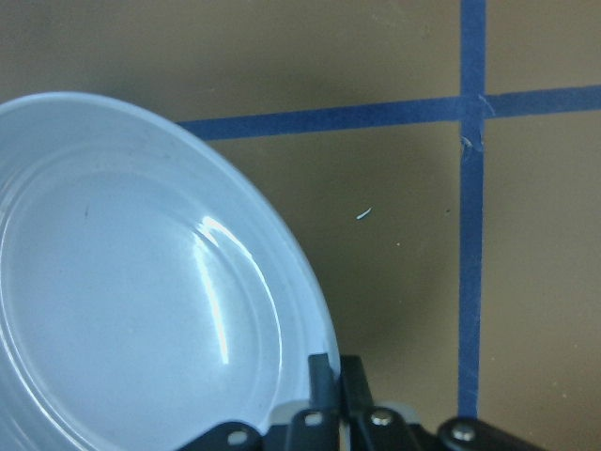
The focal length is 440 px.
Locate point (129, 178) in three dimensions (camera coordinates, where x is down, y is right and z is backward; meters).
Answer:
(-0.019, -0.070, -0.175)

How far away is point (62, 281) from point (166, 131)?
8.7cm

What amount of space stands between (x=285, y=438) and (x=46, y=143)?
0.461 ft

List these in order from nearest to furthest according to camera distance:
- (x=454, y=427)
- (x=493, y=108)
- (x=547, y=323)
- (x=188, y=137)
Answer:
(x=454, y=427) → (x=188, y=137) → (x=493, y=108) → (x=547, y=323)

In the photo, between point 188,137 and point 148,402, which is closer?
point 188,137

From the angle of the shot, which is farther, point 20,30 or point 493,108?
point 20,30

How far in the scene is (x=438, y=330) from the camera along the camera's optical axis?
21.7 cm

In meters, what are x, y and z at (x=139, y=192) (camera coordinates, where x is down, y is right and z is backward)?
(-0.014, -0.066, -0.177)

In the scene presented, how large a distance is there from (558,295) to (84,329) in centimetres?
21.8

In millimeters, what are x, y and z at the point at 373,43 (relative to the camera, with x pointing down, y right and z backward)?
(-78, 31, -188)

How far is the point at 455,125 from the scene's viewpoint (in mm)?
191

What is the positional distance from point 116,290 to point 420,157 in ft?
0.483

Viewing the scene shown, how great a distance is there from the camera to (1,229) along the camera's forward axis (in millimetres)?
188

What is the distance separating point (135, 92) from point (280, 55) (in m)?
0.074

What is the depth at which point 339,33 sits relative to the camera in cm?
18.9

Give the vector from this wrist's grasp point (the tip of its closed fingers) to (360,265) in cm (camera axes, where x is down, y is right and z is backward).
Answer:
(-3.8, 1.7, -5.6)

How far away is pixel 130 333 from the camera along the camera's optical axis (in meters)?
0.196

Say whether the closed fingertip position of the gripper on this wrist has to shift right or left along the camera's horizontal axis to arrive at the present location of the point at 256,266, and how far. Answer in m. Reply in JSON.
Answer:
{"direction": "left", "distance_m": 0.030}

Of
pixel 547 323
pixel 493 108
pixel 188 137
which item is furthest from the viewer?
pixel 547 323

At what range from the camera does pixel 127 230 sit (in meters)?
0.183

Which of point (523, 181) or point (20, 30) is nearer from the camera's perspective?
point (523, 181)

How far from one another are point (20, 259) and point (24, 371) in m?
0.055

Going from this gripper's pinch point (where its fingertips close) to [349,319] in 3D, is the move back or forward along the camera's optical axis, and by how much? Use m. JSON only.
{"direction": "forward", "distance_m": 0.064}

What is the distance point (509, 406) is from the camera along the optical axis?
0.726 ft

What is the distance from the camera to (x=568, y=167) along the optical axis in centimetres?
18.8

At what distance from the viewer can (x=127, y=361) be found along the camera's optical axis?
199 millimetres

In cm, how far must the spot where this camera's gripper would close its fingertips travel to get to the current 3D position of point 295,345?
2.7
